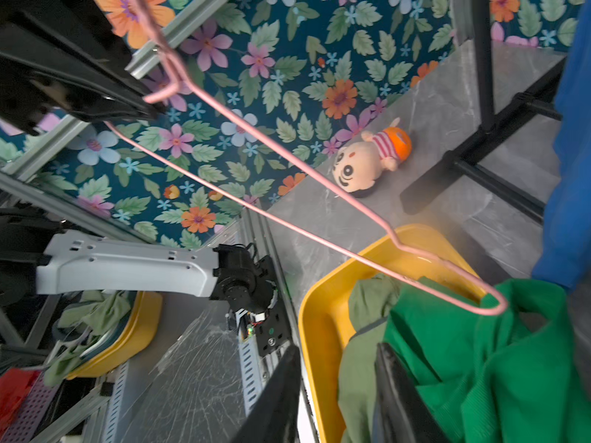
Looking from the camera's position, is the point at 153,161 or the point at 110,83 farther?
the point at 153,161

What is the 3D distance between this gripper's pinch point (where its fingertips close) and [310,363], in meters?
0.284

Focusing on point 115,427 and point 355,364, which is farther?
point 115,427

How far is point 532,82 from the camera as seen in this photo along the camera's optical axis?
410 millimetres

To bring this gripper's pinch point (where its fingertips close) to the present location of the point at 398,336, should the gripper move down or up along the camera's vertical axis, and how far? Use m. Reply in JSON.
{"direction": "down", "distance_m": 0.068}

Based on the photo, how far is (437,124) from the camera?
1.639ft

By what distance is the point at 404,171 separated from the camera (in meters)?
0.492

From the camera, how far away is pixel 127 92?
0.611 ft

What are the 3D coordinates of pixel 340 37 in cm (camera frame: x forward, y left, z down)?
(57.1, -10.9, -40.7)

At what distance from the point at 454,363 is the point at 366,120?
64.0 cm

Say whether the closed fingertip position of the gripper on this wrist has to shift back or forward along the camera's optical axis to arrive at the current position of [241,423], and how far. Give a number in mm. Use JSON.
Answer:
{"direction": "back", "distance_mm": 30}

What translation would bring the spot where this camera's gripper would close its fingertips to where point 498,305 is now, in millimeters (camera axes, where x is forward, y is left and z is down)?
(130, -189, 31)

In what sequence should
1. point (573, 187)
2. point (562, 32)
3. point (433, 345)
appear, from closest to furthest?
point (573, 187) → point (433, 345) → point (562, 32)

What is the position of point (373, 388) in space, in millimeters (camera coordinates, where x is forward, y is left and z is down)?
(72, -24, 46)

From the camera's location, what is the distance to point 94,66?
185 mm

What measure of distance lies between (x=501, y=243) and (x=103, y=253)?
0.541 meters

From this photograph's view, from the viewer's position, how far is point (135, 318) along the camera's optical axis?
26.26 inches

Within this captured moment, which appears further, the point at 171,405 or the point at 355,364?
the point at 171,405

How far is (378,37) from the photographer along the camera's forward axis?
23.11 inches

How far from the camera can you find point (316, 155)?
2.436ft

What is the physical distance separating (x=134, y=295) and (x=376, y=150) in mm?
670

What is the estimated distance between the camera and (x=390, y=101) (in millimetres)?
697

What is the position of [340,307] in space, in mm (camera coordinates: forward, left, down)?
(426, -80, 138)

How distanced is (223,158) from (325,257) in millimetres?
379

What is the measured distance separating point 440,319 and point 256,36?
59.9 cm

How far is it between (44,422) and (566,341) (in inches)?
63.37

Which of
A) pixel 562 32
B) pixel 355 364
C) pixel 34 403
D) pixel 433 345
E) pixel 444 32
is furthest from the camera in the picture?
pixel 34 403
